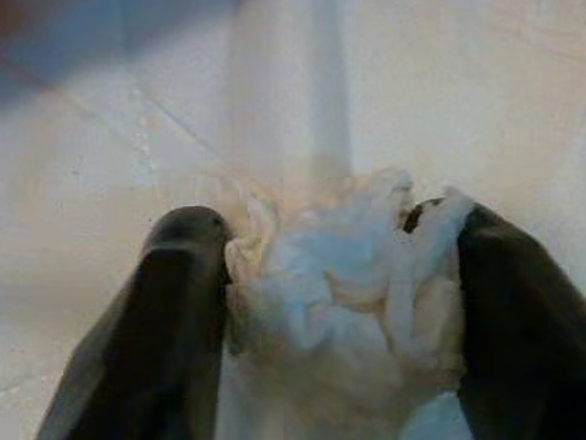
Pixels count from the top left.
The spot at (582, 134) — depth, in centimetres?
10.5 cm
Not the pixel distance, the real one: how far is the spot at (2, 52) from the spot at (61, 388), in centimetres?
8.2 cm
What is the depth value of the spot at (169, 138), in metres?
0.109 m
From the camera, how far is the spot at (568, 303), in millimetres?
71 mm
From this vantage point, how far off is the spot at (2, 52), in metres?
0.116 m
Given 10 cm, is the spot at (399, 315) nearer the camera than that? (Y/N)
Y
